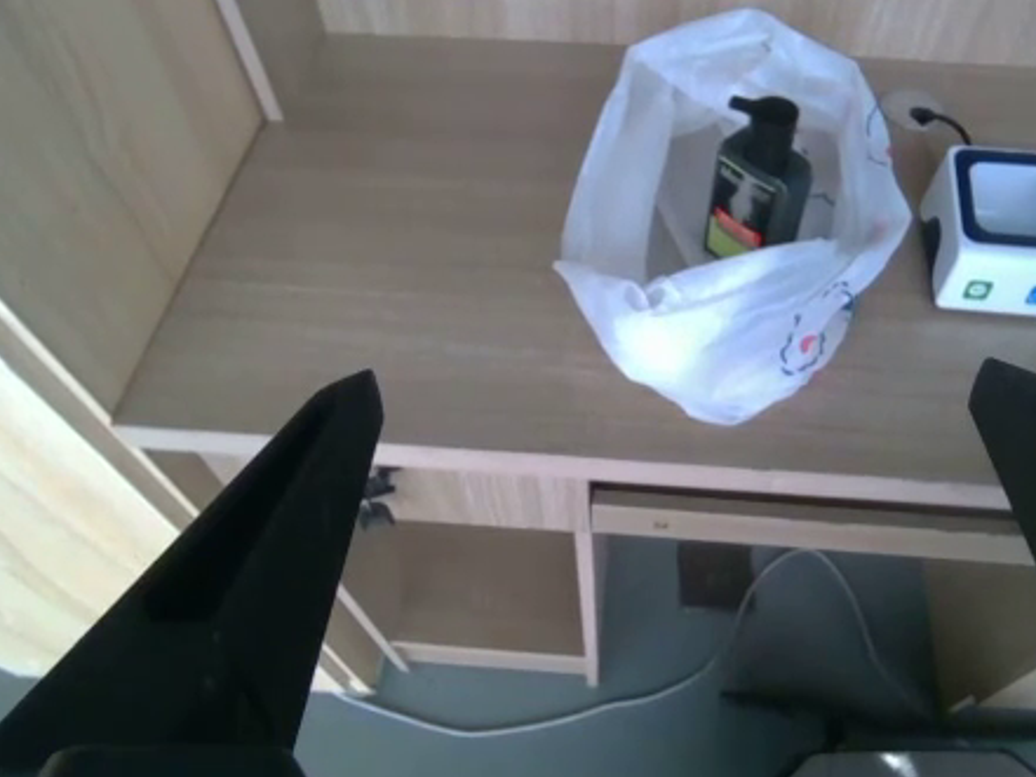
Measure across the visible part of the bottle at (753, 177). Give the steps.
Actual span ≈ 6.4 cm
Opposite edges: (714, 171), (809, 186)
Span in pixels = √((809 - 714)² + (186 - 171)²) = 96 px
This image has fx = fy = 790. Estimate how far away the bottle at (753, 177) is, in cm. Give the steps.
Distance from the camera = focal length · actual span / span in pixels = 790 · 6.4 / 96 = 52.7 cm
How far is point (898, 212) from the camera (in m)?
0.505
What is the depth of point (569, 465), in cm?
49.9
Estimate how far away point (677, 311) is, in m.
0.424
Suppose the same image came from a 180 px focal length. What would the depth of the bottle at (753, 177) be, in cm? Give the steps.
Distance from the camera = focal length · actual span / span in pixels = 180 · 6.4 / 96 = 12.0 cm
